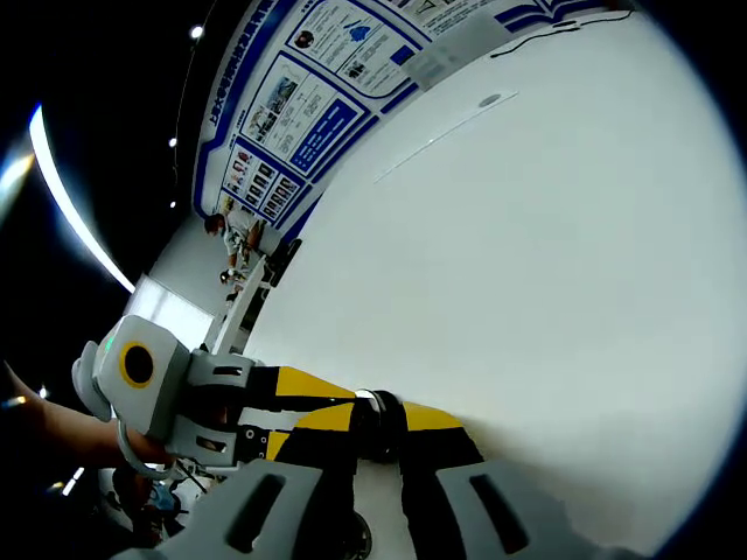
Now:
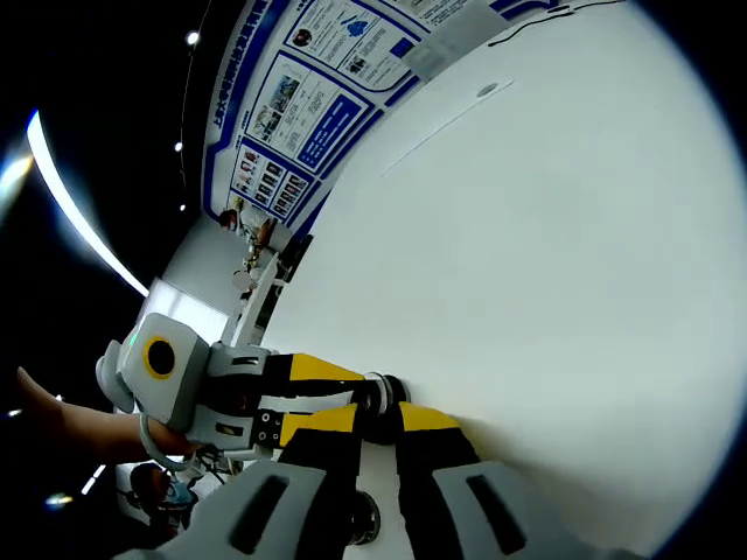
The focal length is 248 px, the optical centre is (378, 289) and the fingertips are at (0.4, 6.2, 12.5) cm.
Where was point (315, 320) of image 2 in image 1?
[301, 331]
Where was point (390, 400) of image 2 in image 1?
[383, 417]
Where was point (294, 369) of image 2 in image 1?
[281, 383]
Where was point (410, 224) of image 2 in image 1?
[404, 236]
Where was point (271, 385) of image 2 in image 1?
[255, 399]
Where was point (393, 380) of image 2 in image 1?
[386, 396]
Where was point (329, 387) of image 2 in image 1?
[318, 403]
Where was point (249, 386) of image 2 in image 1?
[231, 400]
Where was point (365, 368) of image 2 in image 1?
[355, 384]
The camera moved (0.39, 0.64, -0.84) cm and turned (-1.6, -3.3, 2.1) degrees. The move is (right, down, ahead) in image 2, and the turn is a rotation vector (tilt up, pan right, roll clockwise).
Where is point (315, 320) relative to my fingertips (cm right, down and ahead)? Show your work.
In image 1: (301, 331)
Lens distortion: small
Without the rotation = (301, 331) rotated by (1.6, 3.3, -2.1) degrees = (318, 326)
Disparity in y = 326 - 320 = 6 px, too small to triangulate
Depth ≈ 33.2 cm
Right of the camera ≈ -8.6 cm
Down from the camera ≈ 4.3 cm
Offset = (right, down, depth) - fingertips = (-8.6, 4.3, 33.2) - (0.4, 6.2, 12.5) = (-9.0, -1.9, 20.7) cm
Between the fingers? no
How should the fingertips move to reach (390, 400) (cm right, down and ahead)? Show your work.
In image 1: (383, 417)
Lens distortion: too large to triangulate
Depth ≈ 12.0 cm
Right of the camera ≈ 0.7 cm
Down from the camera ≈ 5.9 cm
Offset = (right, down, depth) - fingertips = (0.7, 5.9, 12.0) - (0.4, 6.2, 12.5) = (0.3, -0.3, -0.5) cm
Between the fingers? yes
